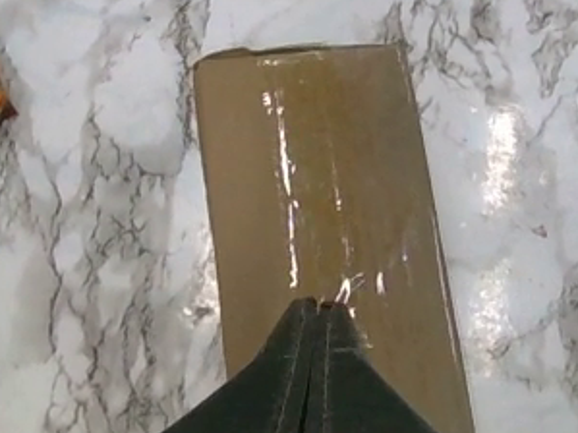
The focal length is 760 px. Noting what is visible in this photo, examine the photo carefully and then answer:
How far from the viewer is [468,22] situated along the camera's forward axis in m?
0.435

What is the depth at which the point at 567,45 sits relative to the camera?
1.427 feet

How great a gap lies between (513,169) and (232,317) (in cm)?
26.0

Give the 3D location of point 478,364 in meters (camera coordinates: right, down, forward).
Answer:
(0.097, 0.075, 0.379)

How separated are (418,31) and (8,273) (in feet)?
0.837

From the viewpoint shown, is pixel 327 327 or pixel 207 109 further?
pixel 207 109

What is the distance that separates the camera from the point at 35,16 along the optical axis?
42.1 centimetres

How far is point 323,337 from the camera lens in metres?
0.121

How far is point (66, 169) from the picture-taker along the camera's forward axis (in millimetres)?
397

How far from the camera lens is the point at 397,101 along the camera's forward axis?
0.212 meters

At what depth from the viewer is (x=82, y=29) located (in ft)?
1.378

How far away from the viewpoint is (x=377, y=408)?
0.089m

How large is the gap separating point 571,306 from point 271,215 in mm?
248

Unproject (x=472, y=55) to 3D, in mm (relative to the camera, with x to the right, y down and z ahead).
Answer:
(106, -93, 429)

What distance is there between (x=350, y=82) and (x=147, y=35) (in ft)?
0.777

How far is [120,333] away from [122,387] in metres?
0.026

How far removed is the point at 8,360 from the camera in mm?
369

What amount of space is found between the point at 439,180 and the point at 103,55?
0.194 m

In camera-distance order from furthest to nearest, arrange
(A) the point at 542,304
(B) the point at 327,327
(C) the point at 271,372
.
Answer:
(A) the point at 542,304, (B) the point at 327,327, (C) the point at 271,372

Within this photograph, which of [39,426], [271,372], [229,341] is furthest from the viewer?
[39,426]

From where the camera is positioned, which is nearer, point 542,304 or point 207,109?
point 207,109

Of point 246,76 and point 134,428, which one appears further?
point 134,428

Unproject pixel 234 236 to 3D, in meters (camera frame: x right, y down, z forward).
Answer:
(-0.014, 0.005, 0.203)
